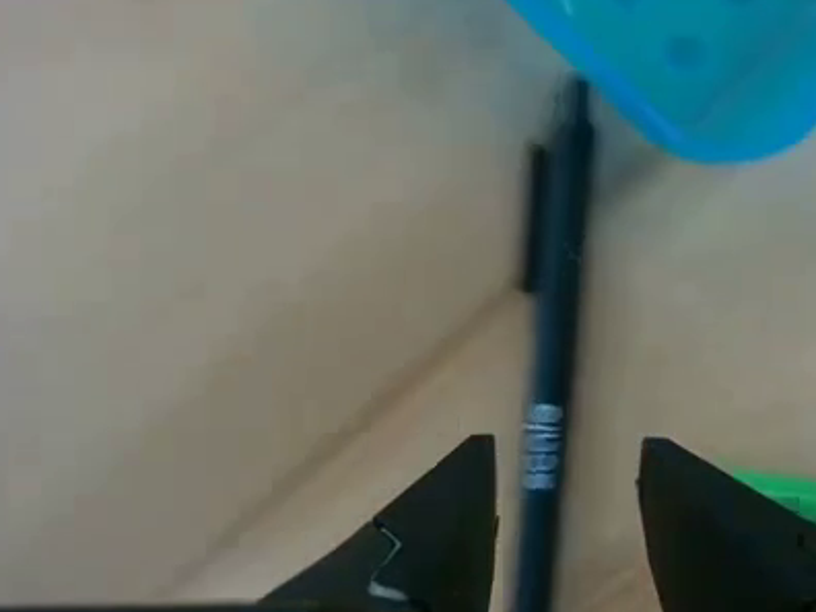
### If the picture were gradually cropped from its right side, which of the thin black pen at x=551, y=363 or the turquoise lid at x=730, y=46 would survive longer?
the thin black pen

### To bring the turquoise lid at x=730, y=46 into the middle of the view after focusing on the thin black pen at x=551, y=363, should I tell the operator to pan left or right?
right

